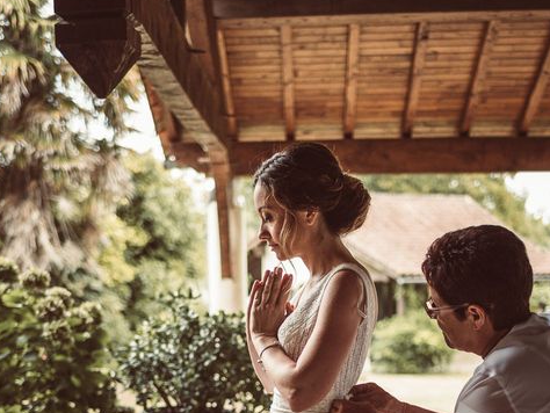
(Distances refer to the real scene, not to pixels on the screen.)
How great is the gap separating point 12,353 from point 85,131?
6.79 metres

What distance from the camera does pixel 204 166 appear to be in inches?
291

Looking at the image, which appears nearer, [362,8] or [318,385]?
[318,385]

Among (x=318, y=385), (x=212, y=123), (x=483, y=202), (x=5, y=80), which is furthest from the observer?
(x=483, y=202)

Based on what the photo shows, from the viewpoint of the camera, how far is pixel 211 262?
23.9 feet

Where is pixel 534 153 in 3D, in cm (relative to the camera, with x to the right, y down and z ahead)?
(192, -39, 680)

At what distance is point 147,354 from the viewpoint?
15.3 ft

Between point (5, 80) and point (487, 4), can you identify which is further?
point (5, 80)

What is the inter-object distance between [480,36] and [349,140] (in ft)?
4.47

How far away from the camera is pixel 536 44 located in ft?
19.8

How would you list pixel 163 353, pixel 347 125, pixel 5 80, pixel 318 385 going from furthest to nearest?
pixel 5 80 → pixel 347 125 → pixel 163 353 → pixel 318 385

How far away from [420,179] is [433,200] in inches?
221

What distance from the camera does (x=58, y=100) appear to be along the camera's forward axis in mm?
10363

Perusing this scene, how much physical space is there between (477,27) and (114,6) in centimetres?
353

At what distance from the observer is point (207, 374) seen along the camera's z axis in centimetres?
455

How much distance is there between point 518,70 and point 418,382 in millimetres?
10892

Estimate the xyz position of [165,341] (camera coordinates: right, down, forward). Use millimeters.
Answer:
(-554, 683, 4729)

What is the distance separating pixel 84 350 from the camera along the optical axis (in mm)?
4398

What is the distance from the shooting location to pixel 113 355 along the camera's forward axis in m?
4.68

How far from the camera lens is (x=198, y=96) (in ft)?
16.0

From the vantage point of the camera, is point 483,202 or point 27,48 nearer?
point 27,48

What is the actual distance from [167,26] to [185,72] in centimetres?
54

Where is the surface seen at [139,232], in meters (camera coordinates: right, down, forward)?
(-1.98, 0.38, 13.70)
